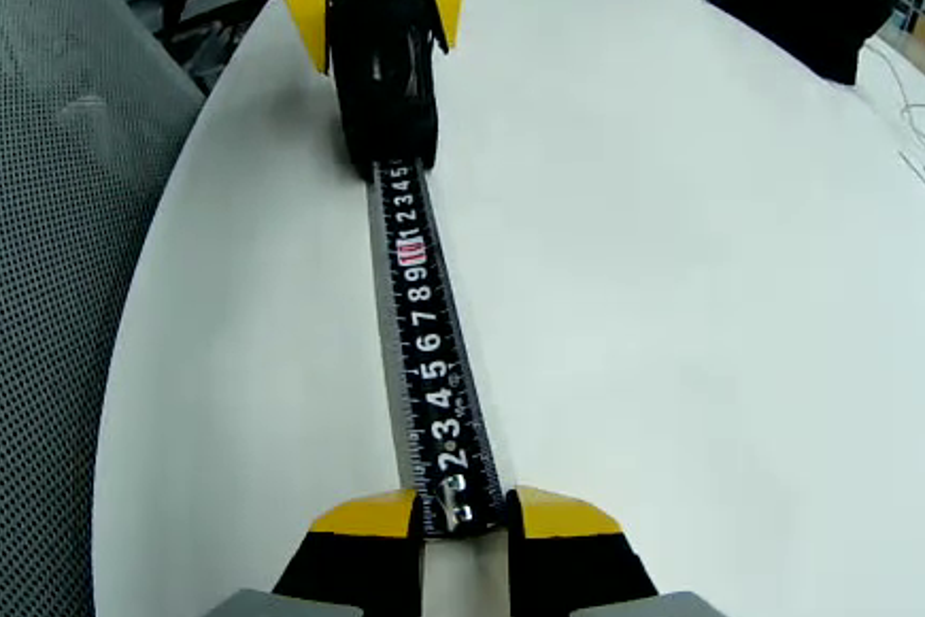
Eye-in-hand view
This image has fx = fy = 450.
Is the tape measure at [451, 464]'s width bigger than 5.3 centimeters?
no
